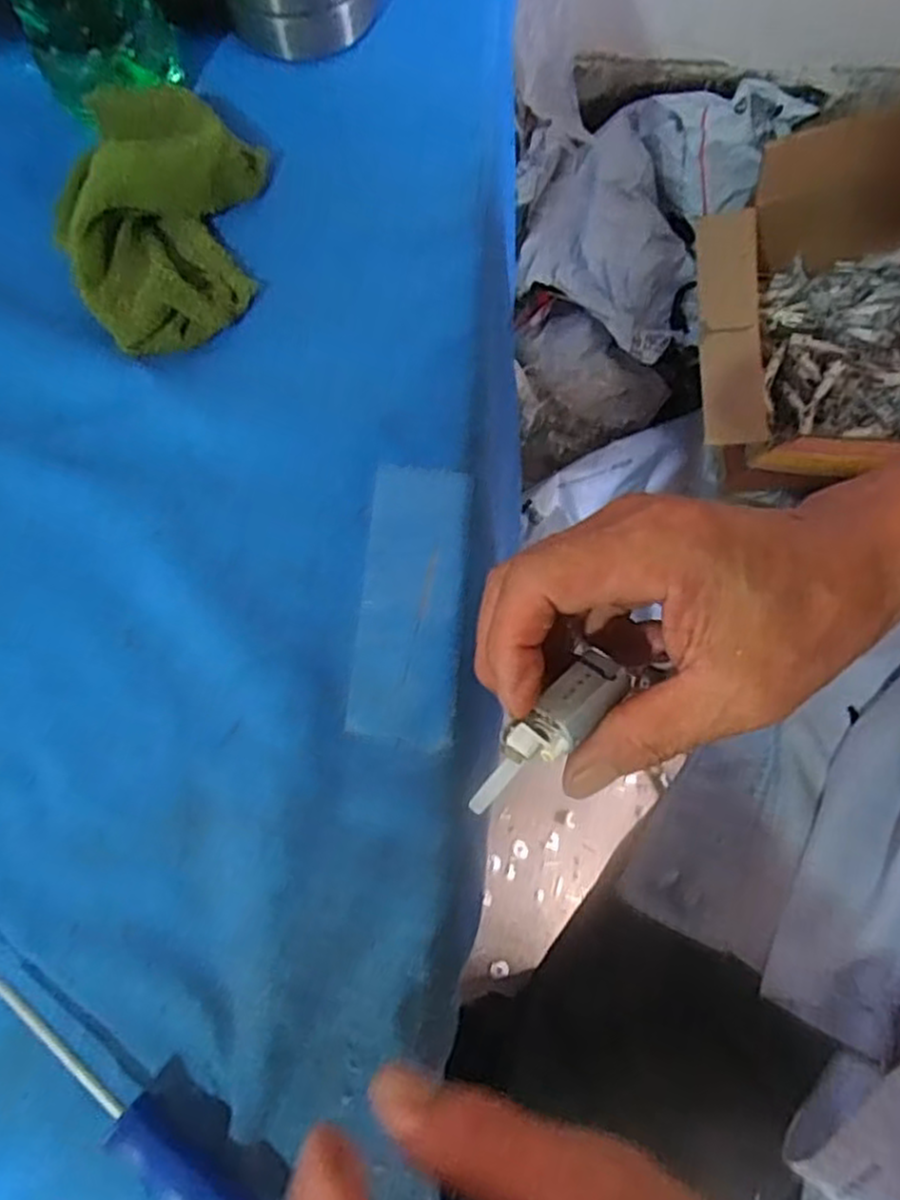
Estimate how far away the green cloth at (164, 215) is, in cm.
33.3
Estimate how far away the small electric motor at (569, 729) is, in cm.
24.4
